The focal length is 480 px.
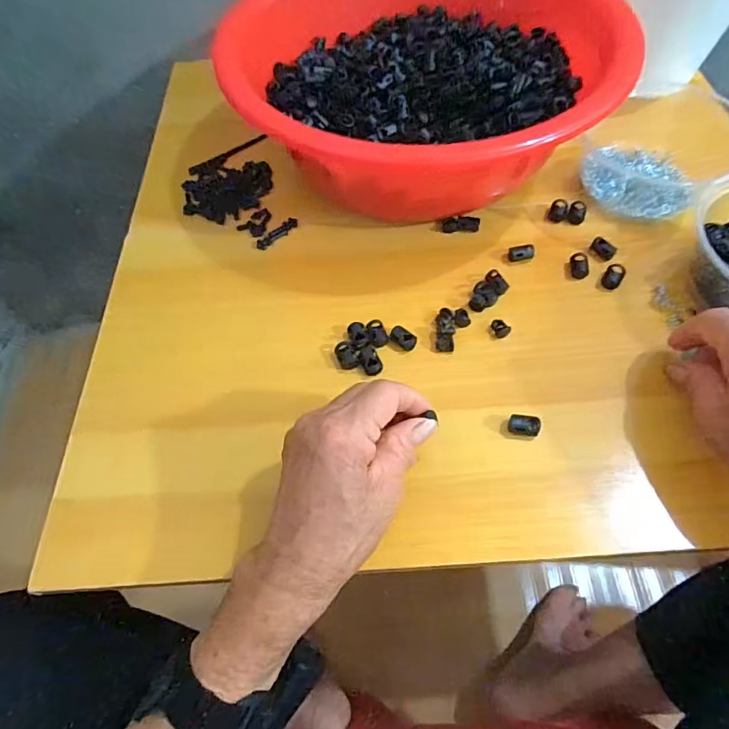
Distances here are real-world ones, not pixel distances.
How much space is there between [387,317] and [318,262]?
0.09m

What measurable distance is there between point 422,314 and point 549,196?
178mm

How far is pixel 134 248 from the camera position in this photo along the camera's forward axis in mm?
423

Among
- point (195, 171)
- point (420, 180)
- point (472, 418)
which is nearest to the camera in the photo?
point (472, 418)

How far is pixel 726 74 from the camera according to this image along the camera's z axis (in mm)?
681

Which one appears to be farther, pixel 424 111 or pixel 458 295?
pixel 424 111

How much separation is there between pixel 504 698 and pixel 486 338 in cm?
47.4

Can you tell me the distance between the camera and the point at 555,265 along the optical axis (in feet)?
1.29

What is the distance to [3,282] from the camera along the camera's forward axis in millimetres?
929

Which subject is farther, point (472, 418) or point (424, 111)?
point (424, 111)

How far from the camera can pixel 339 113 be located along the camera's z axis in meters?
0.42

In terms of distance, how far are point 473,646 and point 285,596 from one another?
0.58 meters

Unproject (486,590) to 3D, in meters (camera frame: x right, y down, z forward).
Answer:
(0.180, 0.333, 0.705)

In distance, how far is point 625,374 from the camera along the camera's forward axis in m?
0.34

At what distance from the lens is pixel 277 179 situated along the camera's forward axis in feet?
1.51

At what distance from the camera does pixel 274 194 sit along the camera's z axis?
0.45 m

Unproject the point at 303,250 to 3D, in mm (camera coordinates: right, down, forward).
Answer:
(-53, -100, 416)

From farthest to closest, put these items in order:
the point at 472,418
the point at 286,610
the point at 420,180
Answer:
the point at 420,180
the point at 472,418
the point at 286,610

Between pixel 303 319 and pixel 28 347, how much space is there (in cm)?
93.2

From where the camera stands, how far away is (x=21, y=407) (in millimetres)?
1026

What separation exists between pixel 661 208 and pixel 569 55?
0.535 feet

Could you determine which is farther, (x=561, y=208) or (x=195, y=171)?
(x=195, y=171)

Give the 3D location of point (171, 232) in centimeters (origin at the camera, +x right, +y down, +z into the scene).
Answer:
(-17.6, -12.0, 43.5)
